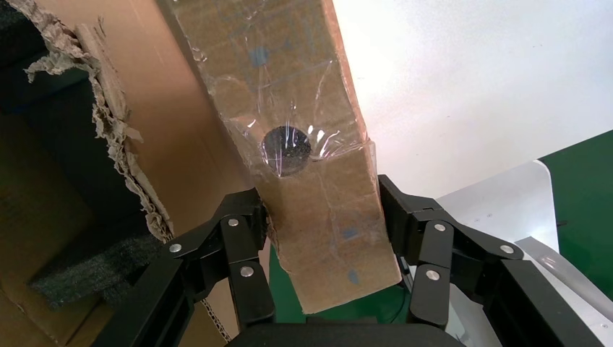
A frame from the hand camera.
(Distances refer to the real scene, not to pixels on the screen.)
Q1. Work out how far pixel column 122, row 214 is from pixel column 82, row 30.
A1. 40.5 cm

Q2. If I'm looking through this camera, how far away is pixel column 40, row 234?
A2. 41.6 cm

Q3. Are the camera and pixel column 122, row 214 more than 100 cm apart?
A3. No

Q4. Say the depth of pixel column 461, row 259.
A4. 11.7 cm

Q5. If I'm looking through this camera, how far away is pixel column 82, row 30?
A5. 16.3 cm

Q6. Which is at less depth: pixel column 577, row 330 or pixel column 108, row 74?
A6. Pixel column 577, row 330

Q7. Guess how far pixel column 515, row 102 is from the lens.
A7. 39.1 cm

